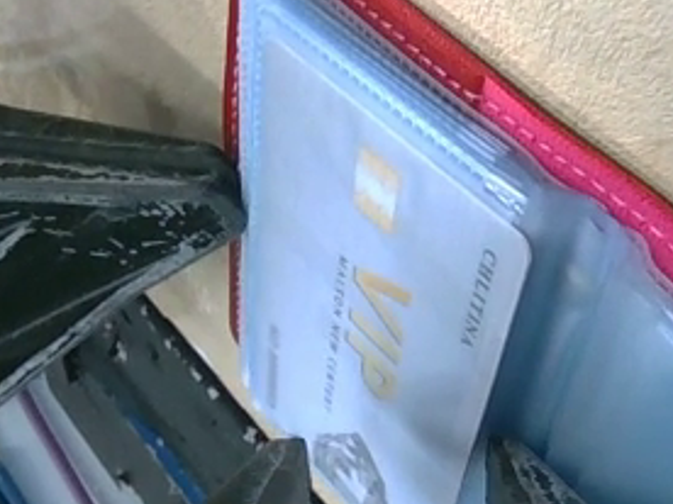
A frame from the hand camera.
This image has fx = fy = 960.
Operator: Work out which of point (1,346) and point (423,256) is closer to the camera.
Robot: Point (423,256).
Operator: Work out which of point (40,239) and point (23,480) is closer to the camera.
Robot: Point (40,239).
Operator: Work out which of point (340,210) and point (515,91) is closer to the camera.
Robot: Point (515,91).
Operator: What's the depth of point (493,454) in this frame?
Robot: 13.5 centimeters.
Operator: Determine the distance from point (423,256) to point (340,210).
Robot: 1.9 centimeters.
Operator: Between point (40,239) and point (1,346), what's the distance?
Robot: 3.1 centimeters.
